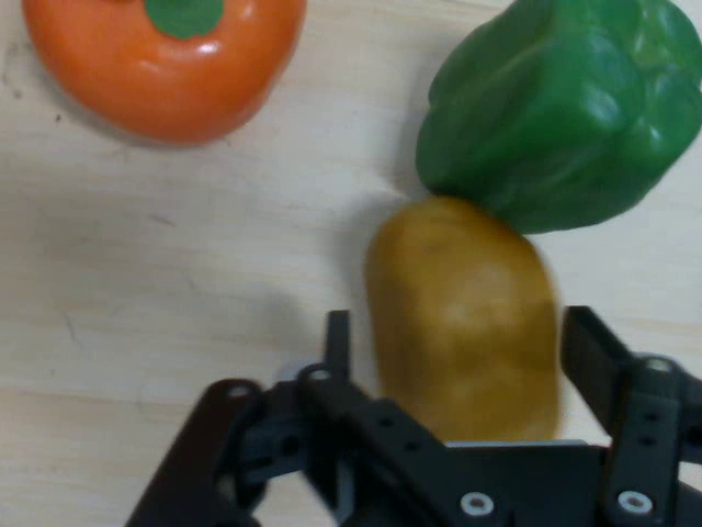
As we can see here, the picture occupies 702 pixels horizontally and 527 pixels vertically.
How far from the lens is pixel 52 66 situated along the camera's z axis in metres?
0.195

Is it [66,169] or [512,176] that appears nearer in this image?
[512,176]

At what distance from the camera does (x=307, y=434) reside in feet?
0.463

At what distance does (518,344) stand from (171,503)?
0.396 ft

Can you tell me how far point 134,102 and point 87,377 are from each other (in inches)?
3.74

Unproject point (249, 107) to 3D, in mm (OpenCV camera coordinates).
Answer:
(-32, -49, 211)

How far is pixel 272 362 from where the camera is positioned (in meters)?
0.235

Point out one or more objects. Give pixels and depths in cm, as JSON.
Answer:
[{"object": "brown potato", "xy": [463, 318], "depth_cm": 18.7}]

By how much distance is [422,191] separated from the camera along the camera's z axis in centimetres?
25.3

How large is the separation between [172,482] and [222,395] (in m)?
0.030

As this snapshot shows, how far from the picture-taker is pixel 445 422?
19.0 centimetres

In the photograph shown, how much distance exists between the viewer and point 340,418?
0.401ft

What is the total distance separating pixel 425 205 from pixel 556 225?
0.148 ft

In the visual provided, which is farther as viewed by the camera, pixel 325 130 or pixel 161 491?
pixel 325 130

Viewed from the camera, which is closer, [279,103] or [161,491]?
[161,491]

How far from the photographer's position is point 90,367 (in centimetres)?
22.8

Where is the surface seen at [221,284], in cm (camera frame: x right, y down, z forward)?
(-4.7, 0.8, 23.8)

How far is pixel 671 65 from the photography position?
0.176 meters
